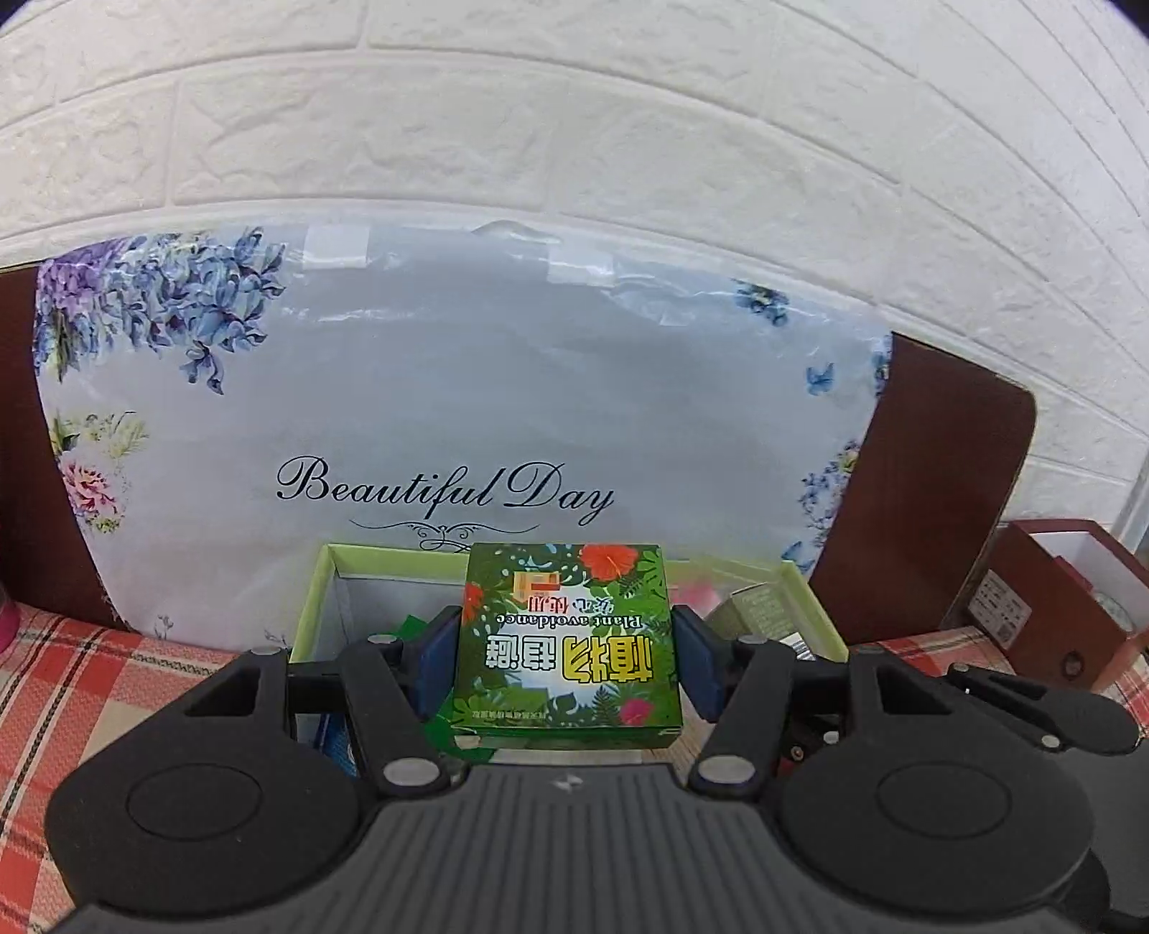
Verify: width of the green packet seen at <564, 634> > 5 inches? No.
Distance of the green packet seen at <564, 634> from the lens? 5.2 inches.
